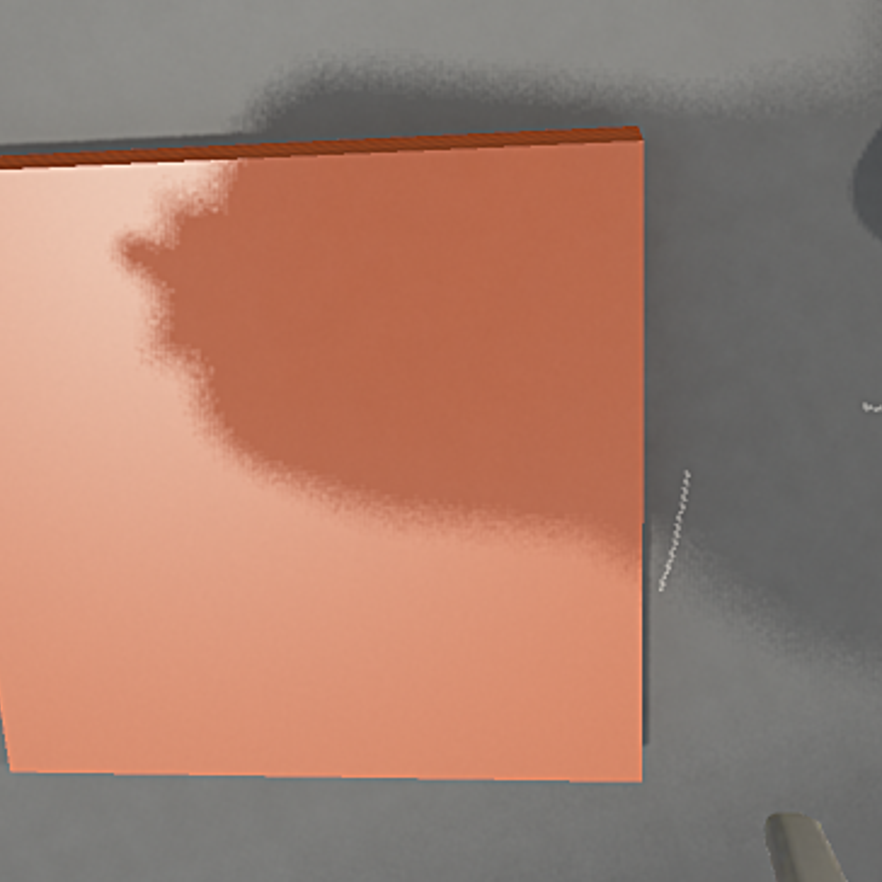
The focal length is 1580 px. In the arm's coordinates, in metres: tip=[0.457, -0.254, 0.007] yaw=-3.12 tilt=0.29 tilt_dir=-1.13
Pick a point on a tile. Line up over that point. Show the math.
Tile: at (304, 451)
Spot straight below the gripper: (351, 399)
Offset right in the image ~ -0.006 m
Offset up in the image ~ -0.008 m
Image right, in the arm's axes = (cos(yaw), sin(yaw)) = (cos(-3.12), sin(-3.12)) = (-1.000, -0.022)
Image up, in the arm's axes = (-sin(yaw), cos(yaw)) = (0.022, -1.000)
Move = offset right * image right + offset up * image up = -0.006 * (-1.000, -0.022) + (-0.008) * (0.022, -1.000) = (0.006, 0.008) m
Goal = tip + move = (0.457, -0.254) + (0.006, 0.008) = (0.463, -0.246) m
Distance to move = sqrt(0.006**2 + 0.008**2) = 0.010 m
Already lined up (within 0.02 m)? 0.010 < 0.02, so yes
